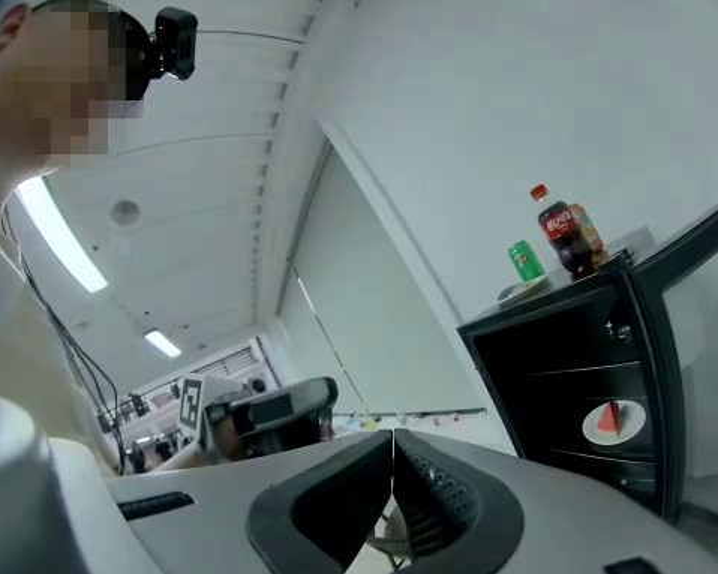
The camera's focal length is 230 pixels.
Operator: What's the camera depth reading for pixel [496, 230]?
Robot: 0.68 metres.
Operator: What's the camera depth reading for pixel [242, 254]?
Robot: 2.71 metres.
Operator: What's the camera depth reading for pixel [339, 376]?
Robot: 2.46 metres.
Operator: What's the camera depth reading for pixel [195, 357]?
Robot: 3.51 metres.
Operator: What's the camera depth reading for pixel [312, 390]?
Robot: 0.19 metres.
Operator: What's the camera depth reading for pixel [385, 327]?
Robot: 1.54 metres.
Operator: Estimate depth: pixel [474, 295].
Robot: 0.80 metres.
